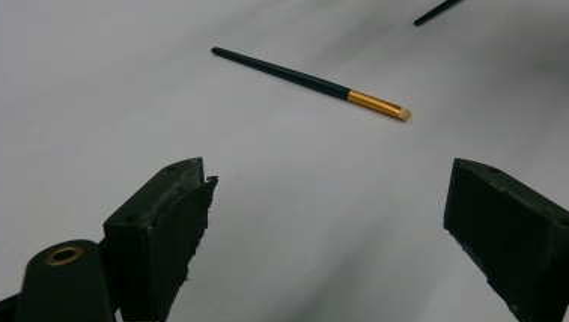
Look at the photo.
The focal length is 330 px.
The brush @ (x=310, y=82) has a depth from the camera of 22.7 cm.
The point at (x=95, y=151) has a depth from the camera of 19.4 cm.
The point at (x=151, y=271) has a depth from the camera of 6.9 cm.
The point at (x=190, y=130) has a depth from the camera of 20.5 cm.
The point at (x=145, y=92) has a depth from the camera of 22.5 cm.
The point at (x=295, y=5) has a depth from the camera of 29.4 cm.
